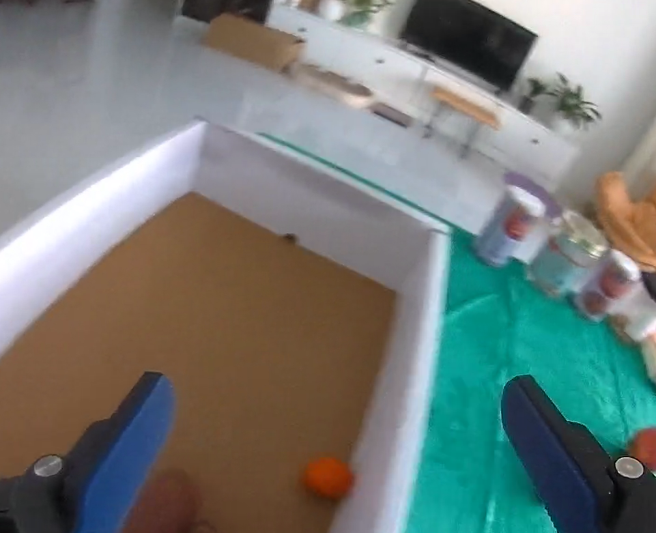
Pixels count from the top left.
I need to know which is nearer the camera, the point at [220, 59] or the white-walled box at pixel [420, 327]. -> The white-walled box at pixel [420, 327].
What's the z-distance of the red-orange fruit at pixel [652, 446] from the camera? -> About 15 in.
Tell me the distance from the camera to the point at [652, 55]. -> About 80 in.
What's the distance to the green cloth at pixel [506, 491] from the camera position? -> About 13 in.
Let me know the depth of the point at [444, 397]. -> About 16 in.
Compute the depth difference, the point at [650, 176] minus the point at [116, 491]. -> About 84 in.
how much deeper in the frame is the point at [110, 80] than the point at [424, 505] -> About 61 in.
dist the red-orange fruit at pixel [652, 446] to the green cloth at pixel [506, 491]? -> About 9 in.
